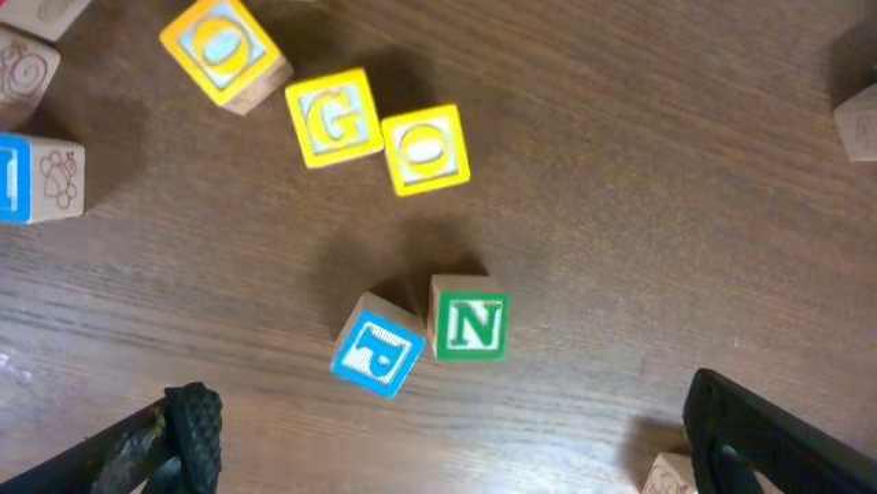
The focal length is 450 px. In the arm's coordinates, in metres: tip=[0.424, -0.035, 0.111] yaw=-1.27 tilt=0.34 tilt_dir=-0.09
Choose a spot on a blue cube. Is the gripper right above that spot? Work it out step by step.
Blue cube: pixel (377, 353)
Going straight down, the gripper lands at: (403, 282)
Error right in the picture ≈ -0.012 m
Error up in the picture ≈ -0.023 m
Picture right, in the arm's axes = (cos(yaw), sin(yaw)) = (cos(-1.27), sin(-1.27)) = (0.296, -0.955)
Picture up, in the arm's axes = (-sin(yaw), cos(yaw)) = (0.955, 0.296)
Move = error right × picture right + error up × picture up = -0.012 × (0.296, -0.955) + (-0.023) × (0.955, 0.296) = (-0.026, 0.005) m
New position = tip + move = (0.424, -0.035) + (-0.026, 0.005) = (0.398, -0.030) m
Length of the move = √((-0.026)² + 0.005²) = 0.026 m
Lined up (within 0.02 m)? 0.026 ≥ 0.02, so no
